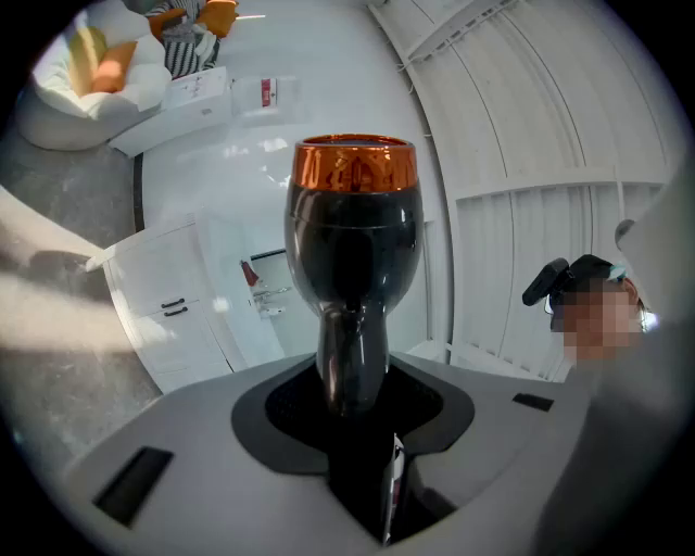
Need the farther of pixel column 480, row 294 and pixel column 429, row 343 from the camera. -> pixel column 429, row 343
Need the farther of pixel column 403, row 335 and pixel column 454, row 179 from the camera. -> pixel column 403, row 335
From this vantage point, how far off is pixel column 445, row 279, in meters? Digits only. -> 2.01
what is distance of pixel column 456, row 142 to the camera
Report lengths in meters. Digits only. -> 1.44
